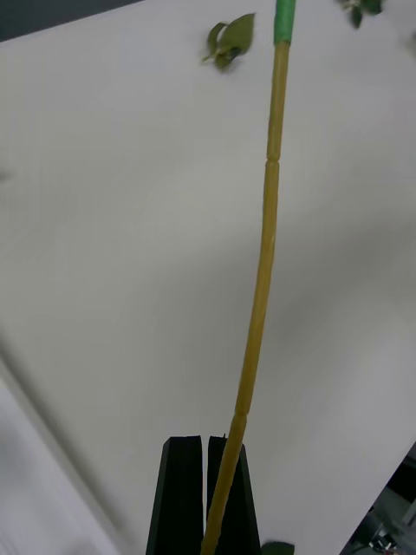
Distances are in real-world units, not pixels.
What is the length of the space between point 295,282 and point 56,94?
1.258 ft

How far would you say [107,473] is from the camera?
1.115 ft

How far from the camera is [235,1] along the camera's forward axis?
53.8 centimetres

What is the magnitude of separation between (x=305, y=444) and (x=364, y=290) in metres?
0.231

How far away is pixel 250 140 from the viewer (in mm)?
487

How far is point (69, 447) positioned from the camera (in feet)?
1.096

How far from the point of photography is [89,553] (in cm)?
31.3

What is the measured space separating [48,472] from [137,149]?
36.8cm

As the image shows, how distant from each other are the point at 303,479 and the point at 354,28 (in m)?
0.755

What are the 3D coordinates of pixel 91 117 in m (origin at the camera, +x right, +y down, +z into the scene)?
(-0.142, -0.198, 0.417)

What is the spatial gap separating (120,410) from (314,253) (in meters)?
0.323

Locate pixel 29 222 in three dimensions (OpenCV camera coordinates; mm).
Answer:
(-192, -60, 368)

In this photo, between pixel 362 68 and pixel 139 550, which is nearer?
pixel 139 550

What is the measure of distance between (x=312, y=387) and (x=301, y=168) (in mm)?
312

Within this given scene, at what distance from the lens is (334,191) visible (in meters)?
0.517

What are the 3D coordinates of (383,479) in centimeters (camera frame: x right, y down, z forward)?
(23.2, 26.4, 43.9)

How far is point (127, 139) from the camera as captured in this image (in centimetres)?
42.6

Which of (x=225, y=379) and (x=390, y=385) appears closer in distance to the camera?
(x=225, y=379)

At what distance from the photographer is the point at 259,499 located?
0.382m

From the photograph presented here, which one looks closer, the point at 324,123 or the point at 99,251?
the point at 99,251

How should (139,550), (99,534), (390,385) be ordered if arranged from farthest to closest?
(390,385) > (139,550) > (99,534)

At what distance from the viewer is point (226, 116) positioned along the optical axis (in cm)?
48.3

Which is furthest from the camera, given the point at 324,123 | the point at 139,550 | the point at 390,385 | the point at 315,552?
the point at 324,123
